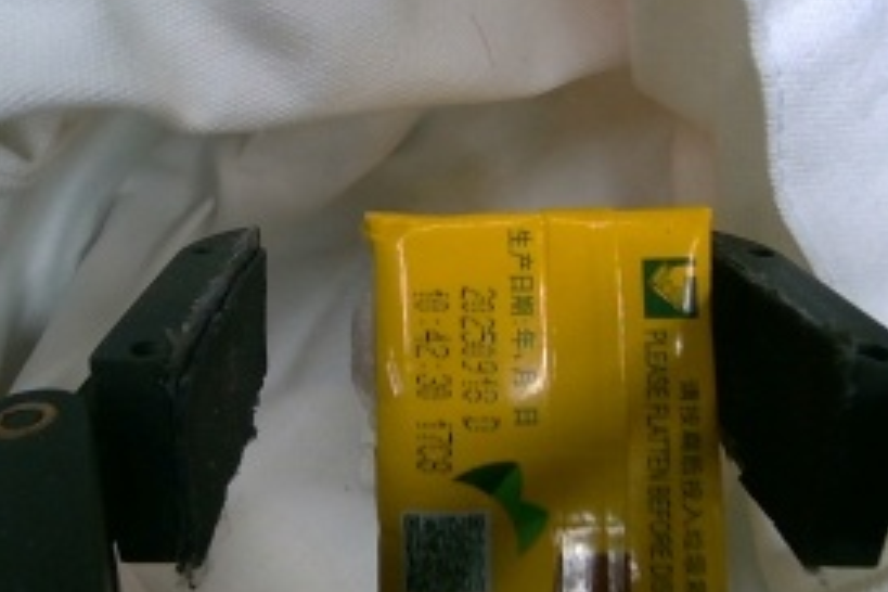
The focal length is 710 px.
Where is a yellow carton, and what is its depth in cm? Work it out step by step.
Location: (551, 470)
Edge pixels: (378, 424), (713, 412)
Span in the image = √((713 − 378)² + (424 − 412)²) = 335 px
Real span ≈ 3.5 cm
Distance from the camera = focal length × real span / span in the image = 710 × 3.5 / 335 = 7.4 cm
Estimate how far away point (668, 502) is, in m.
0.079
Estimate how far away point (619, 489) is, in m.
0.078
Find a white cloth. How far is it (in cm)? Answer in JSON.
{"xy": [86, 53], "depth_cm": 9.1}
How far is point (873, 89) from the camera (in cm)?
9.2
